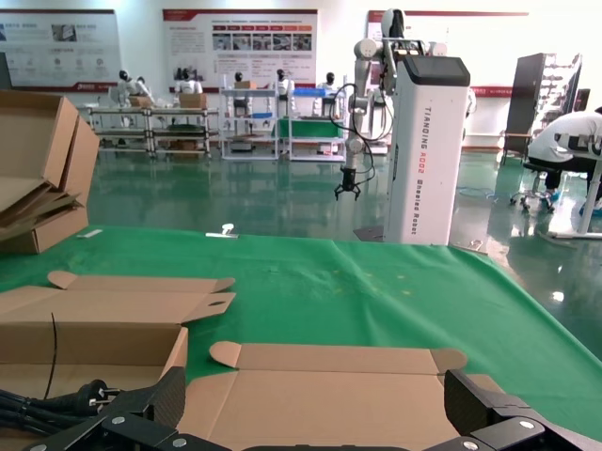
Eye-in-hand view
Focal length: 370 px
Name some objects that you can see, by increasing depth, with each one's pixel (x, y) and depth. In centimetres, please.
- open cardboard box: [277, 395], 38.8 cm
- open cardboard box: [125, 333], 42.2 cm
- open cardboard box: [36, 220], 70.8 cm
- open cardboard box: [37, 130], 73.6 cm
- white robot: [428, 88], 150.6 cm
- black cabinet: [545, 85], 436.4 cm
- white robot: [327, 106], 535.3 cm
- open cardboard box: [186, 100], 548.1 cm
- white robot: [286, 104], 550.1 cm
- metal shelf rack: [338, 154], 556.5 cm
- white robot: [239, 105], 562.7 cm
- open cardboard box: [134, 101], 563.9 cm
- white robot: [127, 86], 567.5 cm
- white robot: [185, 85], 569.2 cm
- wall poster: [46, 50], 571.6 cm
- wall poster: [211, 44], 576.2 cm
- metal shelf rack: [136, 122], 589.3 cm

